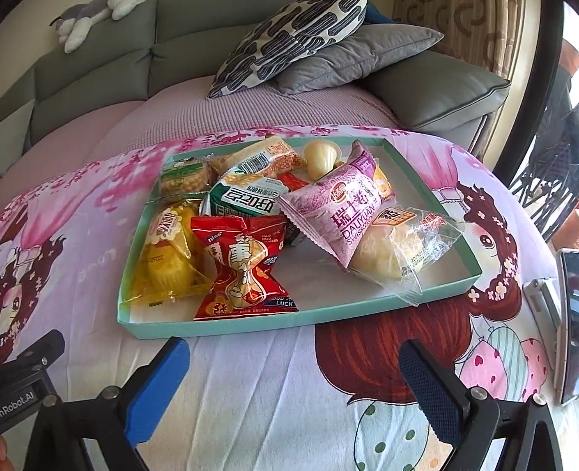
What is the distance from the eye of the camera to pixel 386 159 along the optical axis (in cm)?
31.0

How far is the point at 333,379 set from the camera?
0.15 metres

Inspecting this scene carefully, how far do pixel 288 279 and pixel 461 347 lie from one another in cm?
15.5

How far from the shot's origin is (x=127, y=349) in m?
0.16

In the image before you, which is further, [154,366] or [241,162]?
[241,162]

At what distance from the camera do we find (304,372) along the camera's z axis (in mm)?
149

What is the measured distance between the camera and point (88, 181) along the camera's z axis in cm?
32.7

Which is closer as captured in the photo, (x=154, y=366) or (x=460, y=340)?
(x=154, y=366)

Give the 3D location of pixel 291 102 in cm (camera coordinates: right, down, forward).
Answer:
(0.3, -27.1, 46.1)

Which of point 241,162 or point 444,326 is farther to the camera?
point 241,162

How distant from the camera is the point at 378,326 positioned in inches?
6.70

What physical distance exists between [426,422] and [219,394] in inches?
5.71

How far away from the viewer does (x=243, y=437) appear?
0.12 meters

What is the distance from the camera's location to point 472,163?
1.150 ft

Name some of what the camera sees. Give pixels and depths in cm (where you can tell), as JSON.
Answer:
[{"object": "phone", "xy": [575, 320]}, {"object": "yellow packet", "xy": [168, 259], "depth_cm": 15.9}, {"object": "clear-wrapped bun", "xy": [394, 250]}, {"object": "pink cartoon-print blanket", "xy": [271, 386], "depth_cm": 14.3}, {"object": "pink swiss roll pack", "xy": [341, 213], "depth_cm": 15.9}, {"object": "red packet", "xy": [242, 271], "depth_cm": 15.4}]

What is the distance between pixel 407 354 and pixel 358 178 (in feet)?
0.40

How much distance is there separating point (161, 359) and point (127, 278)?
12.1 centimetres

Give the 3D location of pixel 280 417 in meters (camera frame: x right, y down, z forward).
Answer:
(-0.006, 0.113, 0.129)
